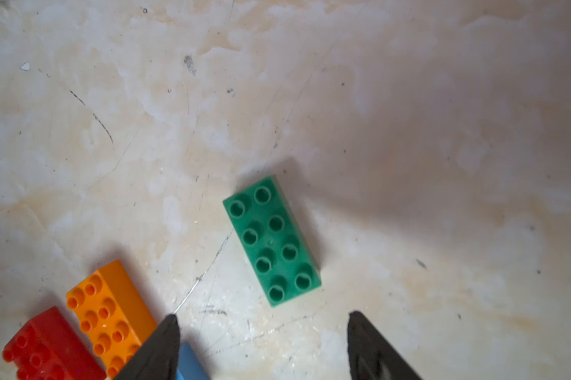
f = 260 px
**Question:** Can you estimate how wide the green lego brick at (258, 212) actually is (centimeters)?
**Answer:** Something like 3.3 cm.

